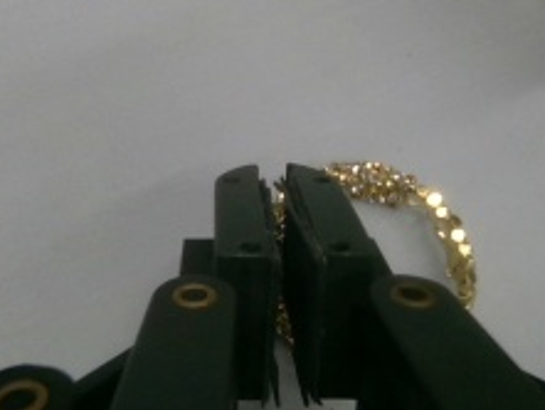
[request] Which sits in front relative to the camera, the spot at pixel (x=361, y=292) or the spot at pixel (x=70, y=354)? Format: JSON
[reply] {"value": "spot at pixel (x=361, y=292)"}
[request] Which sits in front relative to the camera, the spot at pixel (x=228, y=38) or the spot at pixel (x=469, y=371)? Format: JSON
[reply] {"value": "spot at pixel (x=469, y=371)"}
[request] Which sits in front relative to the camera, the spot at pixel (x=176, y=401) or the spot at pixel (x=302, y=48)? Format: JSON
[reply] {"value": "spot at pixel (x=176, y=401)"}
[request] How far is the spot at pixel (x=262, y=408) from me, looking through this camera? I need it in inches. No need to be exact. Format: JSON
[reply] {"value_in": 4}
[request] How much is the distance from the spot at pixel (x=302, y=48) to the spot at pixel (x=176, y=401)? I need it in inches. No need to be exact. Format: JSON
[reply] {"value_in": 4}
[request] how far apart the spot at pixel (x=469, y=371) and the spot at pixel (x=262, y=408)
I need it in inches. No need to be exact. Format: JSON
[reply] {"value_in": 2}
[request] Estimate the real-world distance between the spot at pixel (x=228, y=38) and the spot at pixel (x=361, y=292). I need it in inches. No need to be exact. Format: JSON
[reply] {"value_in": 4}
